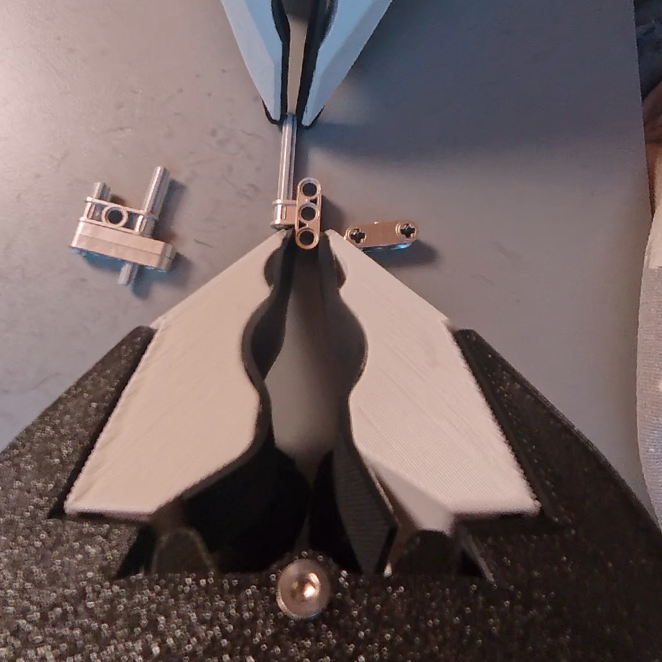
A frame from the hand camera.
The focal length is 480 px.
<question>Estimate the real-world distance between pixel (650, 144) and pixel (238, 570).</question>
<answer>0.213 m.</answer>
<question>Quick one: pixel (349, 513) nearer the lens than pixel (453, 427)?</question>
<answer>No.</answer>
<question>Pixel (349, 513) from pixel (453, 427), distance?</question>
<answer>0.072 m.</answer>
